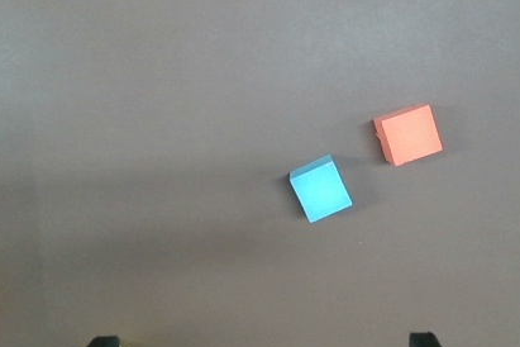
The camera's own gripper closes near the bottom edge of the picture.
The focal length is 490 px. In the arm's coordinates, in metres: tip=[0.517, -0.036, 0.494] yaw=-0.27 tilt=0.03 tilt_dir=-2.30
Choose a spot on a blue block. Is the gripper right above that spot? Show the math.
Blue block: pixel (316, 182)
Where the gripper would land: (292, 154)
Gap right in the picture ≈ 0.031 m
Gap up in the picture ≈ -0.028 m
Picture right, in the arm's axes = (cos(yaw), sin(yaw)) = (cos(-0.27), sin(-0.27)) = (0.964, -0.267)
Picture up, in the arm's axes = (-sin(yaw), cos(yaw)) = (0.267, 0.964)
Move = gap right × picture right + gap up × picture up = 0.031 × (0.964, -0.267) + (-0.028) × (0.267, 0.964) = (0.022, -0.035) m
New position = tip + move = (0.517, -0.036) + (0.022, -0.035) = (0.539, -0.071) m
Length of the move = √(0.022² + (-0.035)²) = 0.041 m
Lined up (within 0.02 m)? 0.041 ≥ 0.02, so no
